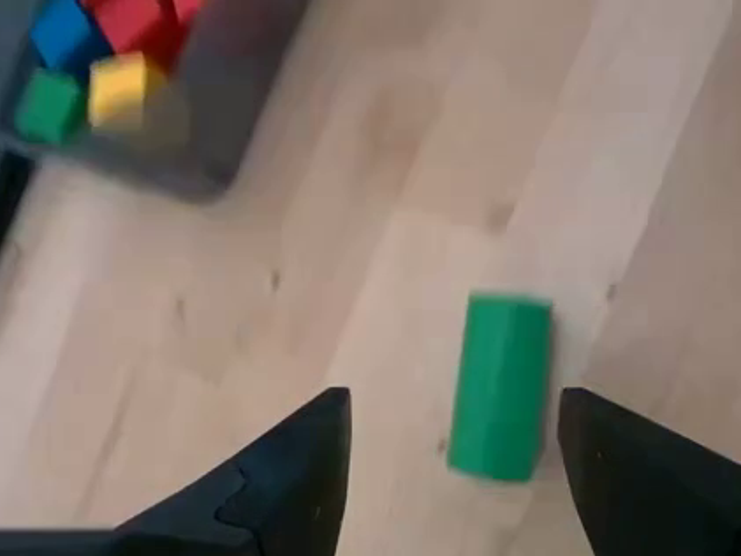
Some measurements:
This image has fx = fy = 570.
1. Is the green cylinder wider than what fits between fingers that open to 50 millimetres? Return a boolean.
False
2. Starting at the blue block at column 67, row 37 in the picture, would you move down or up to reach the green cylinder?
down
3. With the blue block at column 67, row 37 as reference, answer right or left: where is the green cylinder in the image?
right
